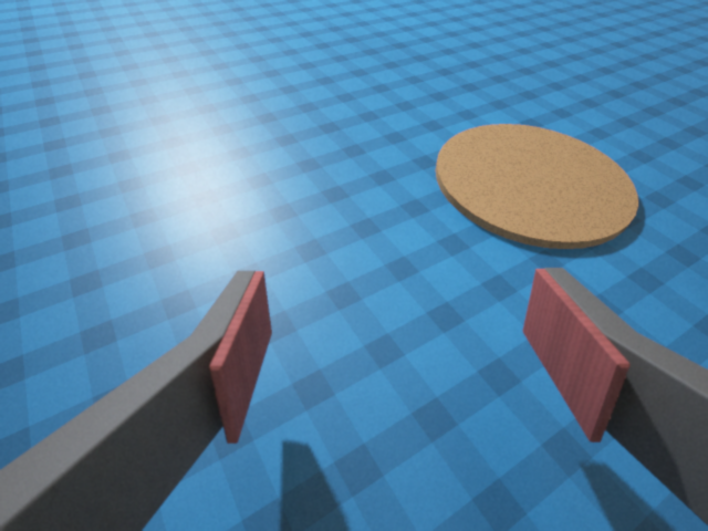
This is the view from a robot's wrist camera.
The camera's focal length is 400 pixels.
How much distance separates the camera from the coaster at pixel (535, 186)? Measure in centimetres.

17.9 cm.

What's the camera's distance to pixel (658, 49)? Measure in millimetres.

303 mm.

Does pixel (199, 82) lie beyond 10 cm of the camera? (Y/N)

Y.

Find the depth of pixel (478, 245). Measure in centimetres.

15.9 cm.

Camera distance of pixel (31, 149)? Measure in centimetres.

19.4 cm.

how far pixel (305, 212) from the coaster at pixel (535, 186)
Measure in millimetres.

102 mm.

